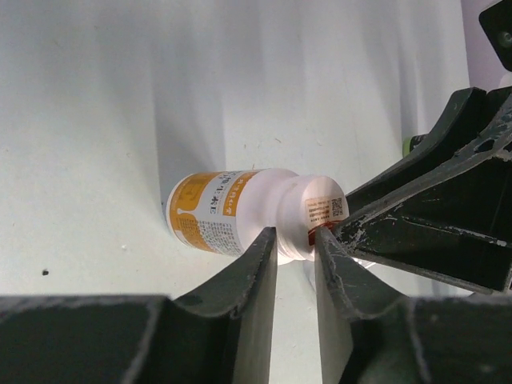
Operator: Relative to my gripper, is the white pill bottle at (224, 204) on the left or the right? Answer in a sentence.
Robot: Aligning the TCP with the white pill bottle at (224, 204) requires a shift to the left.
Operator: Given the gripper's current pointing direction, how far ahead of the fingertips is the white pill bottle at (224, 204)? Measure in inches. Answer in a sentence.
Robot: Along the tool axis, the white pill bottle at (224, 204) sits beyond the tool tip by 1.0in.
